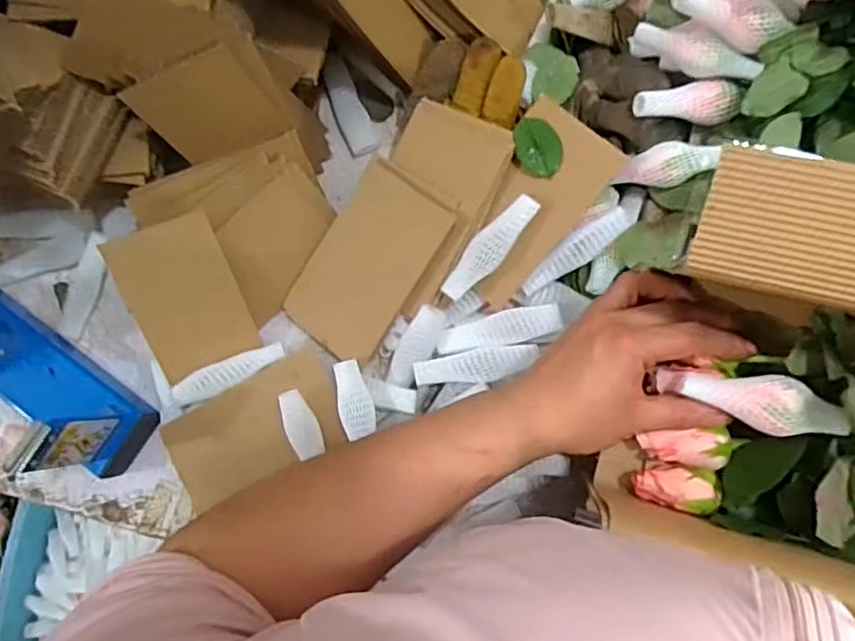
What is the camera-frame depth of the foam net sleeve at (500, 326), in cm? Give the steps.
Edges: (439, 343), (562, 318)
Real span parallel to the image plane ≈ 9.4 cm
Span in the image = √((562 − 439)² + (343 − 318)²) = 126 px
Focal length ≈ 630 px
Distance = focal length × real span / span in the image = 630 × 9.4 / 126 = 47.0 cm
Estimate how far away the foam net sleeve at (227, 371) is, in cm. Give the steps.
Edges: (172, 399), (282, 345)
Real span parallel to the image plane ≈ 9.6 cm
Span in the image = √((282 − 172)² + (399 − 345)²) = 123 px
Distance = focal length × real span / span in the image = 630 × 9.6 / 123 = 49.2 cm
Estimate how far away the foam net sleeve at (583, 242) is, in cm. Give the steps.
Edges: (521, 292), (645, 194)
Real span parallel to the image plane ≈ 11.8 cm
Span in the image = √((645 − 521)² + (292 − 194)²) = 158 px
Distance = focal length × real span / span in the image = 630 × 11.8 / 158 = 47.1 cm
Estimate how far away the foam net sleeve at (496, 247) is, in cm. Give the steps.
Edges: (527, 195), (449, 299)
Real span parallel to the image plane ≈ 9.3 cm
Span in the image = √((527 − 449)² + (299 − 195)²) = 130 px
Distance = focal length × real span / span in the image = 630 × 9.3 / 130 = 45.1 cm
